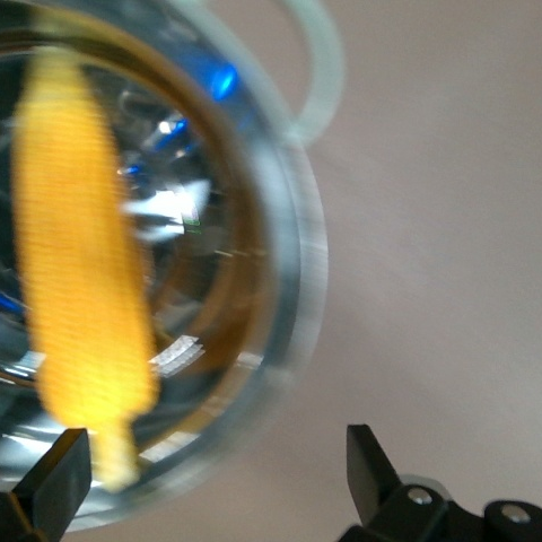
The corn seen at <77, 248> width? Measure in centimeters. A rough figure will do. Tell me briefly. 6 centimetres wide.
How long is the corn seen at <77, 248> in actual size? Measure in centimeters. A rough figure will do. Answer in a sentence. It's 21 centimetres long.
What's the depth to the corn seen at <77, 248>? Measure in centimeters. A rough figure will do. Answer in a sentence. The corn seen at <77, 248> sits about 22 centimetres away.
